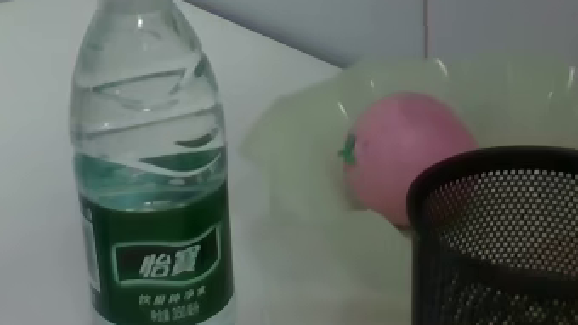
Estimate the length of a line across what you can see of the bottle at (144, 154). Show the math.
True span ~ 5.6 cm
Edge pixels: (76, 160), (225, 148)
Span in pixels = sqrt((225 - 76)**2 + (160 - 148)**2) = 149 px
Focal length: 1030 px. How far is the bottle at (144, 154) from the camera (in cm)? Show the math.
Depth = focal length * true span / span in pixels = 1030 * 5.6 / 149 = 38.7 cm
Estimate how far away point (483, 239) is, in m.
0.36
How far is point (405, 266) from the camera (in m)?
0.45
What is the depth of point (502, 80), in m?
0.54
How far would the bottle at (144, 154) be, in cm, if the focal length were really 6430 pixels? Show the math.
Depth = focal length * true span / span in pixels = 6430 * 5.6 / 149 = 241.7 cm
